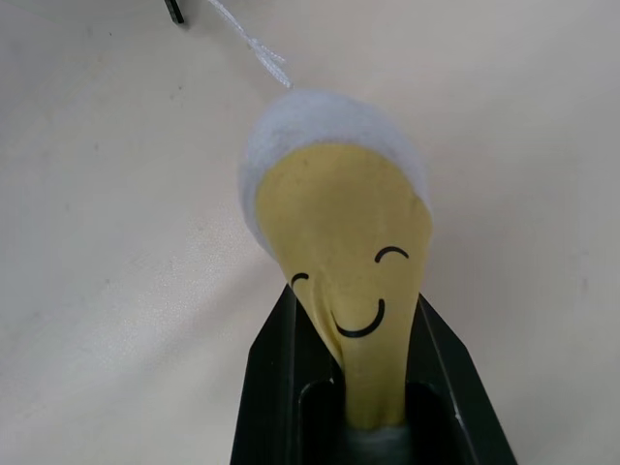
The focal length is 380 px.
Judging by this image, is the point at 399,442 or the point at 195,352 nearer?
the point at 399,442

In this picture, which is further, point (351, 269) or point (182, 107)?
point (182, 107)

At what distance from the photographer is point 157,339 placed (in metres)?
0.129

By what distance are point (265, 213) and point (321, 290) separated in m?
0.018

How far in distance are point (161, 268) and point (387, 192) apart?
9.3 centimetres

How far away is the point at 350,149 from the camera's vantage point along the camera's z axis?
69mm

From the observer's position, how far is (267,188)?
72 millimetres

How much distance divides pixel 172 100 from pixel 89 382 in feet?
0.335

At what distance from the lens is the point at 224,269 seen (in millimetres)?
129

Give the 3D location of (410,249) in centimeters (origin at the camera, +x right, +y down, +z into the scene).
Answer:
(1.7, 0.3, 6.4)

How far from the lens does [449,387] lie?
0.059 metres

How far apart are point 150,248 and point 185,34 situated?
7.9 cm

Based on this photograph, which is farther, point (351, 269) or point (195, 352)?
point (195, 352)

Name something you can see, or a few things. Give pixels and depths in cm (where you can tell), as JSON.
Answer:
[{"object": "small yellow-and-white plush charm", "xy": [339, 223], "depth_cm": 6.4}, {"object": "thin white cord", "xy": [263, 57]}]

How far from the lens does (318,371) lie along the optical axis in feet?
0.198

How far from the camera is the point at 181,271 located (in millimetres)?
130

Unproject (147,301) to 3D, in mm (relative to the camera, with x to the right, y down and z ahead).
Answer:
(-55, 23, 130)

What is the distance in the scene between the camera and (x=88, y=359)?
12.9 centimetres
